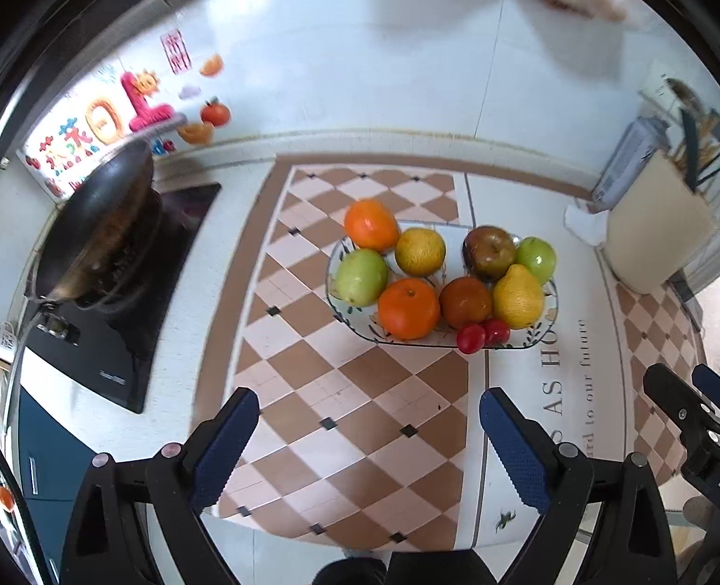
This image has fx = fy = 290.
Operator: What's the depth of the surface at <227, 263> in this frame? Answer in mm. Leave out the unit.
Robot: 373
Operator: Give the depth of the surface at <383, 151> relative to the camera. Answer in mm. Leave out the unit.
Robot: 452
Operator: So how far is the surface at <227, 263> from the surface at <523, 218>? Answer in mm. Leave out the unit.
Robot: 446
